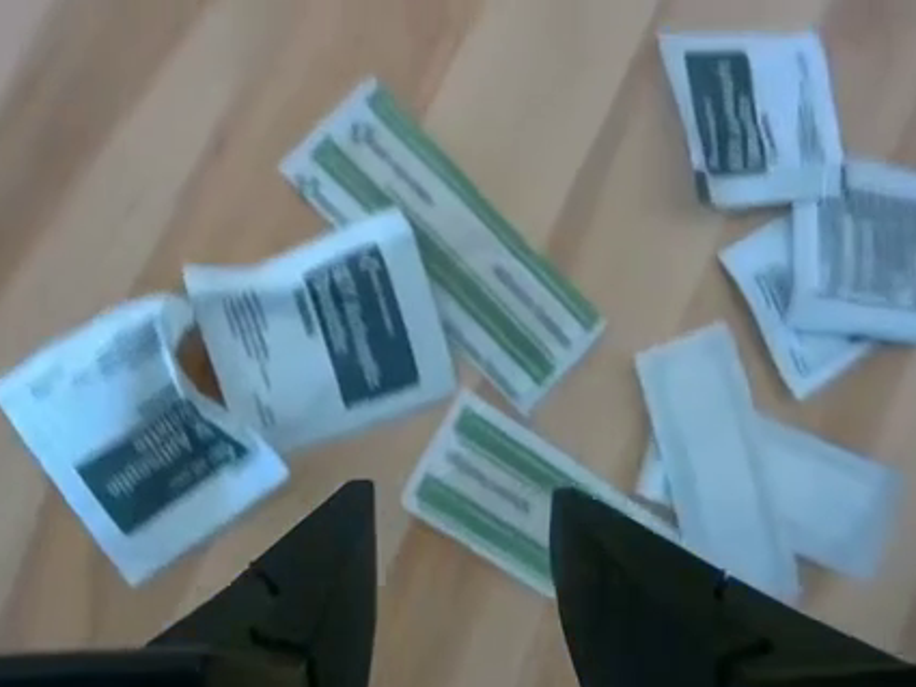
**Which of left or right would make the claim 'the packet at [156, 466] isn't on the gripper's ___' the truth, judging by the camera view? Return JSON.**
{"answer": "right"}

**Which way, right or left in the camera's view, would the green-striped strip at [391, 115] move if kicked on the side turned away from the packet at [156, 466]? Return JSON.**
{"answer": "left"}

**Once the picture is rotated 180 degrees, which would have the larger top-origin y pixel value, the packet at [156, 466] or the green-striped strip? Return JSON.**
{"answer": "the green-striped strip"}

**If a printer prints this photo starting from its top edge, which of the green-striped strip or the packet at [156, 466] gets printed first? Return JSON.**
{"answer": "the green-striped strip"}

